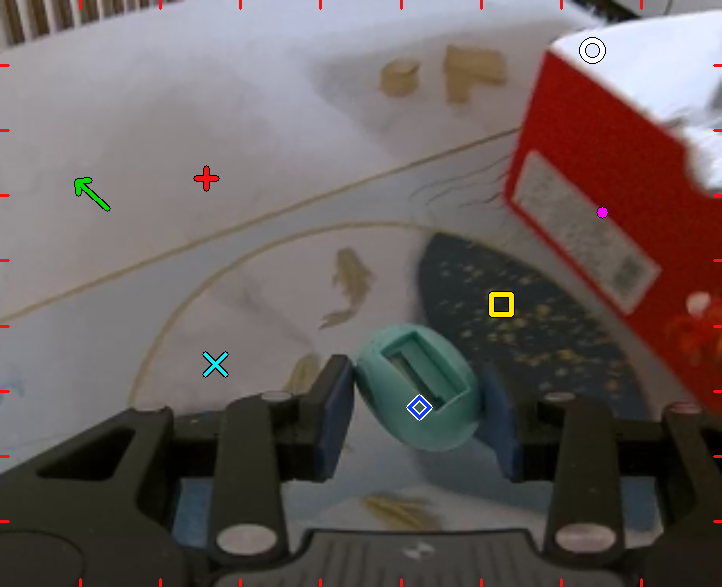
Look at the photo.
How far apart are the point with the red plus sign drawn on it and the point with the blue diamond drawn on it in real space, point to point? roughly 24.7 centimeters
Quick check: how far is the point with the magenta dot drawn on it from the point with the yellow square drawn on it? roughly 7.1 centimeters
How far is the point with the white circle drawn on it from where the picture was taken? roughly 28.2 centimeters
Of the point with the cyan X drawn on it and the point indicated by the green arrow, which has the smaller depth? the point with the cyan X drawn on it
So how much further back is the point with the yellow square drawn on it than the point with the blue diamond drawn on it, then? roughly 15.7 centimeters
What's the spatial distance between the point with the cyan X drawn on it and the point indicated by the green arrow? roughly 16.5 centimeters
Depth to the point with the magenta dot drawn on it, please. roughly 27.6 centimeters
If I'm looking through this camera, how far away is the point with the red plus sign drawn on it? roughly 33.9 centimeters
